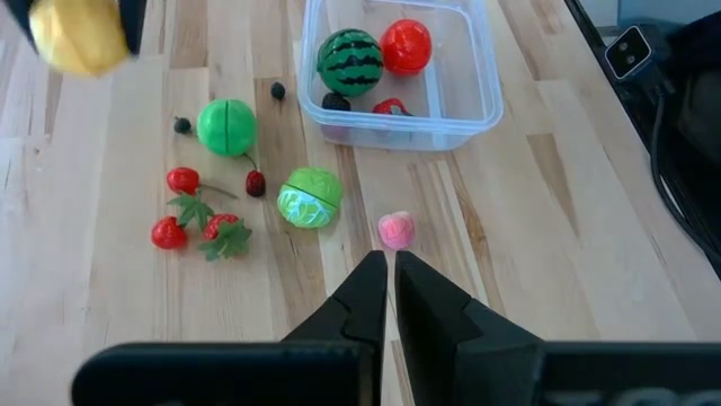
Operator: if the hand moves 50 cm straight ahead, does it still fall short of the striped watermelon ball at column 348, row 60
Robot: no
Operator: Does the pale green leafy ball at column 309, row 197 lie closer than 39 cm to the tips of the claw?
Robot: yes
Operator: How much up-down offset separates the striped watermelon ball at column 348, row 60 from the TCP's approach line in the tool frame?
Robot: 6.7 cm up
Operator: I need to center on the striped watermelon ball at column 348, row 60. Shift left or right?
Robot: left
Operator: how far do my fingers have to go to hit the red ball at column 407, row 45, each way
Robot: 3.1 cm right; 8.1 cm up; 28.4 cm forward
